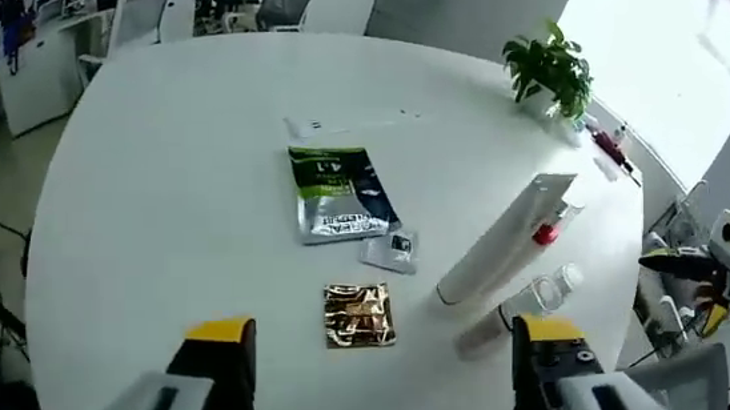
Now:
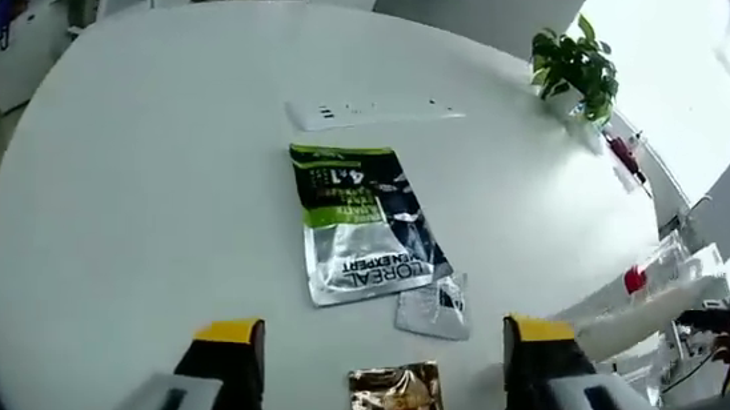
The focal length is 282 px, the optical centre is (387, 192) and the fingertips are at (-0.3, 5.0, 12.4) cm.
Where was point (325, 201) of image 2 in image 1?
[313, 182]
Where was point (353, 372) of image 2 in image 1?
[327, 285]
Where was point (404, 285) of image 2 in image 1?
[366, 234]
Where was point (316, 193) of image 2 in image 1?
[306, 178]
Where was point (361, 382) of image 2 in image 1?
[332, 292]
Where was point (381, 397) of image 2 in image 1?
[345, 303]
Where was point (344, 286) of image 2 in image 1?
[323, 232]
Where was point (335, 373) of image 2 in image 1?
[314, 287]
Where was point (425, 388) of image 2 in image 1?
[378, 301]
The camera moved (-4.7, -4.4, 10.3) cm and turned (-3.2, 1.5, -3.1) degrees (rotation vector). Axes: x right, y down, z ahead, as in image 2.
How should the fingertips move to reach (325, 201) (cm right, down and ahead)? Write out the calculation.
Same point in image 1: (313, 182)
Lens distortion: small
Without the rotation = (313, 182) rotated by (3.2, -1.5, 3.1) degrees = (306, 162)
Disparity in y = 162 - 201 = -39 px
Pixels from centre = 162 - 192 = -30 px
Depth = (focal length * move down - pixels from centre * move ahead) / disparity = (282 * (-4.4) - (-30) * 10.3) / (-39) = (-1240.8 - (-309)) / (-39) = -931.8 / (-39) = 23.9 cm
Right of the camera = (x - centre x) * depth / focal length = (325 - 387) * 23.9 / 282 = -5.3 cm
Down from the camera = (y - centre y) * depth / focal length = (201 - 192) * 23.9 / 282 = 0.8 cm
From the fingertips = (right, down, depth) - fingertips = (-5.3, 0.8, 23.9) - (-0.3, 5.0, 12.4) = (-5.0, -4.2, 11.5) cm
Between the fingers? no
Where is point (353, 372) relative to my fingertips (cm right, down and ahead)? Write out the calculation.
Same point in image 1: (327, 285)
Lens distortion: too large to triangulate
Depth by eye: about 15.4 cm
Right of the camera: about -2.2 cm
Down from the camera: about 11.6 cm
From the fingertips = (right, down, depth) - fingertips = (-2.2, 11.6, 15.4) - (-0.3, 5.0, 12.4) = (-1.9, 6.6, 3.0) cm
Between the fingers? no
